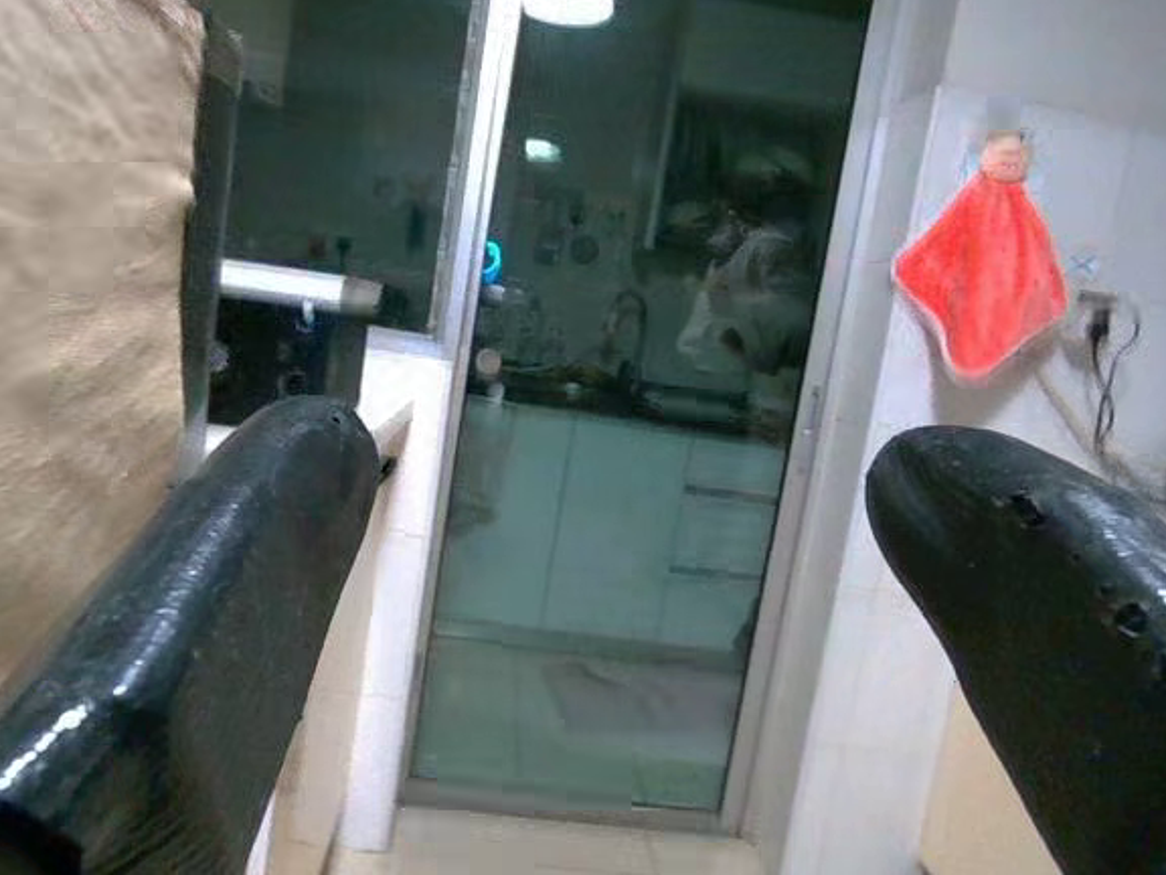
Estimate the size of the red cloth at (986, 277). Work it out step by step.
Real span ≈ 20.5 cm
Endpoints: (945, 209), (1026, 343)
Apparent span = sqrt((1026 - 945)^2 + (343 - 209)^2) = 157 px
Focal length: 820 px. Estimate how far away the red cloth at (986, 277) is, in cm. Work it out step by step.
Distance = focal length * real span / apparent span = 820 * 20.5 / 157 = 107.1 cm
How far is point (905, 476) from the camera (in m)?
0.094
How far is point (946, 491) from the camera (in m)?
0.085
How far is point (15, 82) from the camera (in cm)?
31.5
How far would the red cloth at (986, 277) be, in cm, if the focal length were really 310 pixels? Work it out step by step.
Distance = focal length * real span / apparent span = 310 * 20.5 / 157 = 40.5 cm
